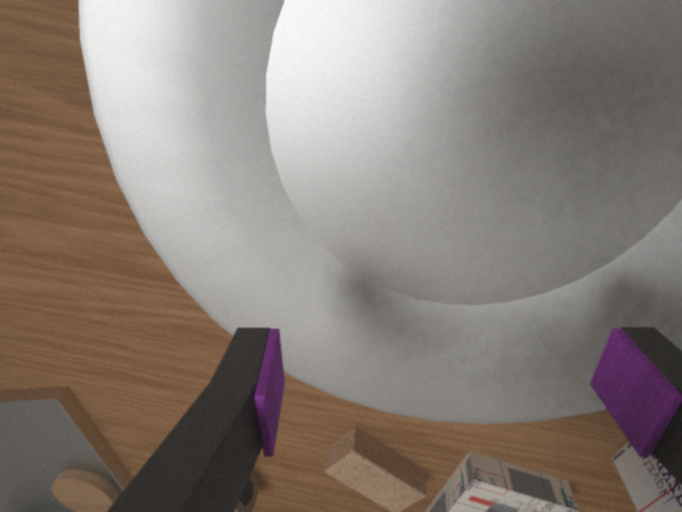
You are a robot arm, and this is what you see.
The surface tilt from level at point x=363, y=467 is 1 deg.
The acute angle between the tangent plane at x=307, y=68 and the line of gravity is 90 deg.
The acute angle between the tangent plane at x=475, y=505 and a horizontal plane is 0 deg.
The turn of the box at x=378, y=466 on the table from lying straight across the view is 37 deg.
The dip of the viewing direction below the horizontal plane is 60 deg.
